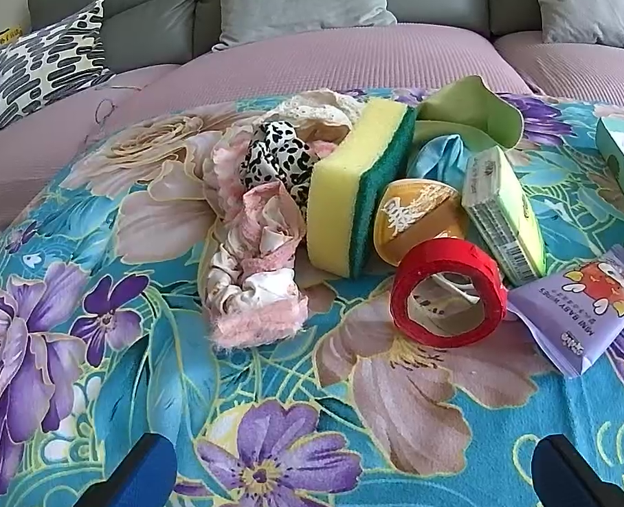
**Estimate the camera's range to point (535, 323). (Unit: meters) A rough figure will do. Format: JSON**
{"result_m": 0.18}

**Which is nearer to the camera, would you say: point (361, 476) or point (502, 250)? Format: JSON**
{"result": "point (361, 476)"}

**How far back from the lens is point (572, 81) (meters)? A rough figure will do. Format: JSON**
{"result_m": 0.51}

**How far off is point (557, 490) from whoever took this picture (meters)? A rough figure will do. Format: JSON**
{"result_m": 0.08}

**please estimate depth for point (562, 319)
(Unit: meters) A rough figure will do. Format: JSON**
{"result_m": 0.17}

